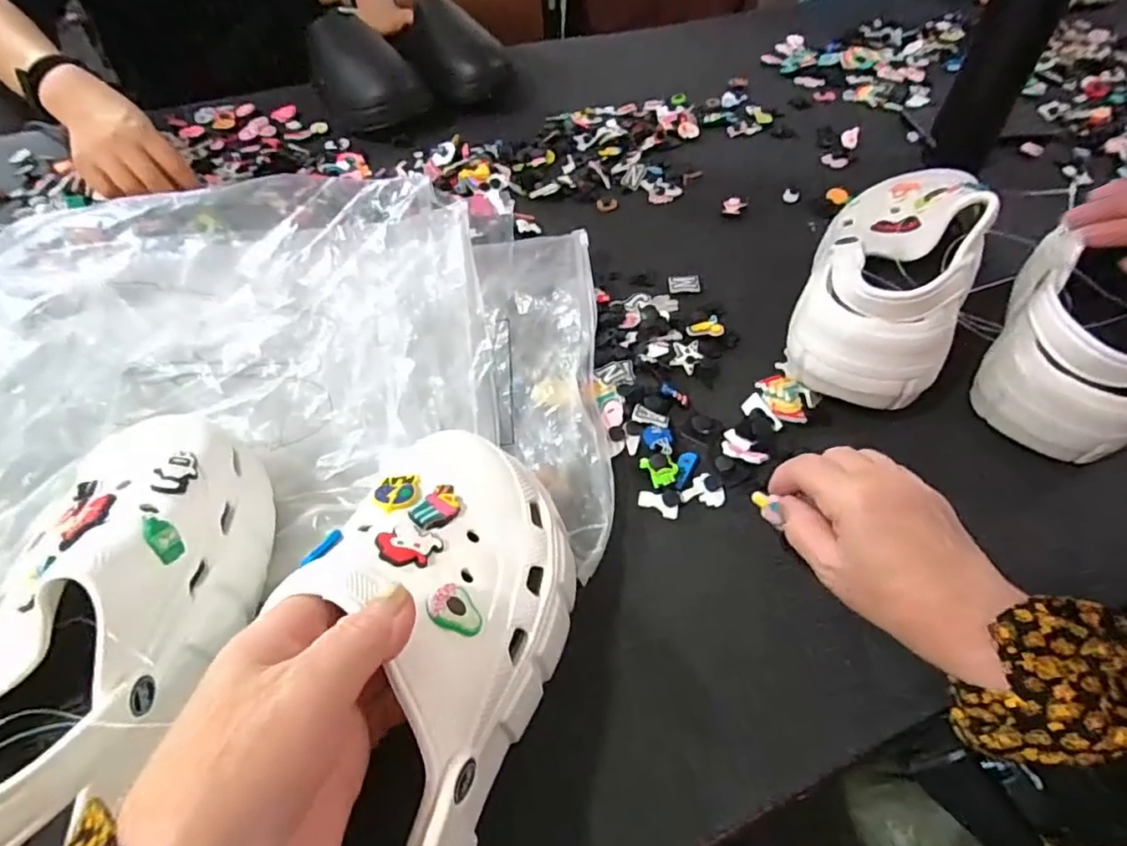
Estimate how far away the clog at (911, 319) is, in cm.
45.3
